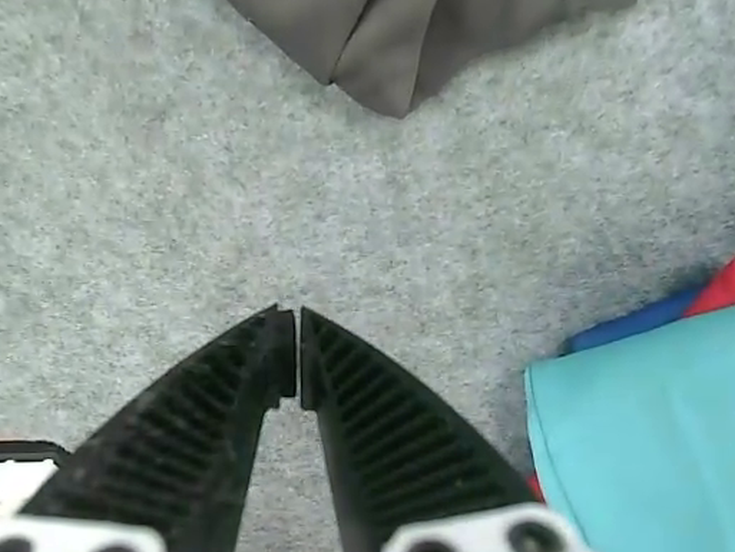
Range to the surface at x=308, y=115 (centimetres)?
about 18.3 centimetres
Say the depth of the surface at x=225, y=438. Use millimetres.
about 97 millimetres
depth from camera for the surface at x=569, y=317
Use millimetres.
about 219 millimetres
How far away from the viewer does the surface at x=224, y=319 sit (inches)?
about 8.6 inches
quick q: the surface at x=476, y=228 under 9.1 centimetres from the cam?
nope
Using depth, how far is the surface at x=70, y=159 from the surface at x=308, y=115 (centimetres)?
about 7.3 centimetres
